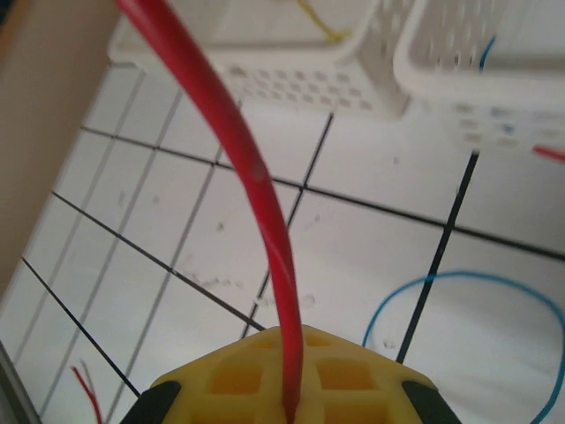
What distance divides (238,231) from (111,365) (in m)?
0.176

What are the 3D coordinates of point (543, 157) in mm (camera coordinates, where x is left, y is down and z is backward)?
(-128, -28, -169)

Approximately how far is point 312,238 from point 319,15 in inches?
7.24

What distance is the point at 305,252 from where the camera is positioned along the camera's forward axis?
231 millimetres

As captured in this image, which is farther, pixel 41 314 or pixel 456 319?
pixel 41 314

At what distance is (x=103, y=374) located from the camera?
1.027 ft

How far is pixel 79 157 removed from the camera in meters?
0.471

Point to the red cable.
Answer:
(256, 177)

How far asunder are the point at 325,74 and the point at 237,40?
0.631 ft

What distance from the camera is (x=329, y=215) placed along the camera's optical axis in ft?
0.749

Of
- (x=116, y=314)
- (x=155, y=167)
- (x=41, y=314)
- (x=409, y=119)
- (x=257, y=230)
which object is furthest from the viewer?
(x=41, y=314)

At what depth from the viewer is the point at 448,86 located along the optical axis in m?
0.121

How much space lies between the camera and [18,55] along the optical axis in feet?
1.577

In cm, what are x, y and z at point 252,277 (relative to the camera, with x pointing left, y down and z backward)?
(2.1, 4.4, -24.9)

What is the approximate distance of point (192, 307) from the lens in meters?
0.275

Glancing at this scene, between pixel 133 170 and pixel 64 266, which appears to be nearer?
pixel 133 170

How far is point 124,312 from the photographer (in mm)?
321
